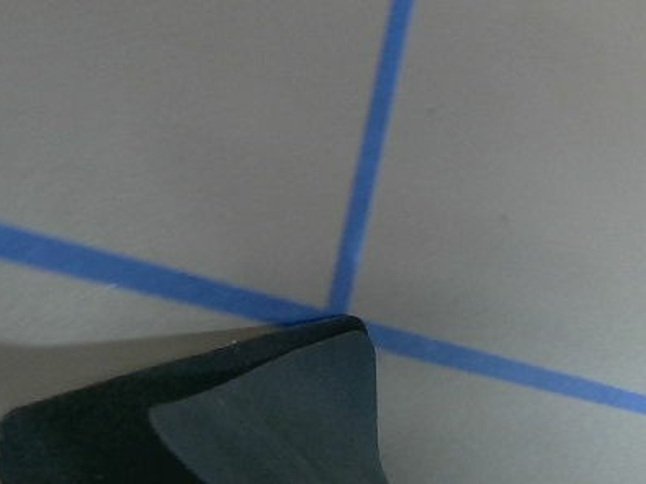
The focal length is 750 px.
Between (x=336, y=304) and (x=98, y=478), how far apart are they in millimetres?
147

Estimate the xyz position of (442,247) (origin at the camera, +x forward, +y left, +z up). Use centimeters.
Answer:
(30.8, -4.8, -0.2)

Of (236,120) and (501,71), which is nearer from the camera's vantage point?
(236,120)

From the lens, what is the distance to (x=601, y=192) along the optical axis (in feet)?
1.207

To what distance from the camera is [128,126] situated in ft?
0.751

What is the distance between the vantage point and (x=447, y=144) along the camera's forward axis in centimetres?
30.7

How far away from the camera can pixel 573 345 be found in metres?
0.364

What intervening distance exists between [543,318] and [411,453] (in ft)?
0.309

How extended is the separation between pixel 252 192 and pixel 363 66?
0.066 meters

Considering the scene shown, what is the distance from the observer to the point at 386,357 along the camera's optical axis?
0.294m

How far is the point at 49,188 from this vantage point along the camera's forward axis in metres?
0.215

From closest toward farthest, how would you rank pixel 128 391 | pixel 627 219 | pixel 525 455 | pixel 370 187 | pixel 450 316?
1. pixel 128 391
2. pixel 370 187
3. pixel 450 316
4. pixel 525 455
5. pixel 627 219

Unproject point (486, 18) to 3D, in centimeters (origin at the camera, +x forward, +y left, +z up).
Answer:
(31.8, -6.7, 9.1)

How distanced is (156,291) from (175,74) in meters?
0.068

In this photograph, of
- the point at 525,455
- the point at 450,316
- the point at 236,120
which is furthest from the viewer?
the point at 525,455

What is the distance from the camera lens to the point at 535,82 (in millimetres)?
335

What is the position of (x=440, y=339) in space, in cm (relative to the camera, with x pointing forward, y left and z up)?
(31.1, -4.9, -4.0)

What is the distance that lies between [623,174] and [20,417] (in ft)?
1.019

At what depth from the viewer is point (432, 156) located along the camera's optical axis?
303 millimetres

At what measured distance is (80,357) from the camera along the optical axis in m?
0.222

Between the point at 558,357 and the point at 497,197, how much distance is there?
89mm

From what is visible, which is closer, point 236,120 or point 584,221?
point 236,120

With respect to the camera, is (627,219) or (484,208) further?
(627,219)
